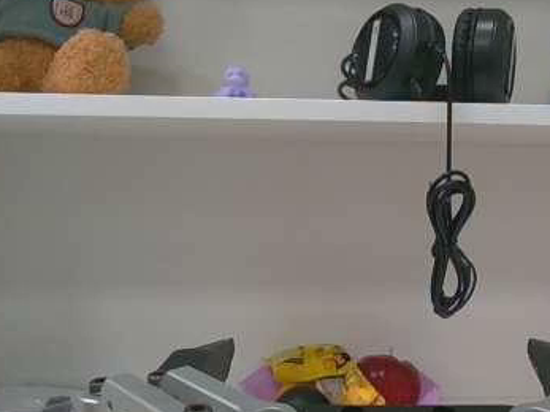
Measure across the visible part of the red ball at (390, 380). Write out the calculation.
Actual size ≈ 5.5 cm
Opposite edges: (368, 380), (419, 380)
Size in pixels = 419 - 368 = 51 px
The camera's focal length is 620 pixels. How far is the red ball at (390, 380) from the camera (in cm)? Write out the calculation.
Distance from the camera = focal length × actual size / size in pixels = 620 × 5.5 / 51 = 66.9 cm
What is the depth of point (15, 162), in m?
0.741
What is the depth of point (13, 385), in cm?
73.8
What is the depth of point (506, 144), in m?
0.765
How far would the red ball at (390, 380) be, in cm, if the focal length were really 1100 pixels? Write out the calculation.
Distance from the camera = focal length × actual size / size in pixels = 1100 × 5.5 / 51 = 118.6 cm
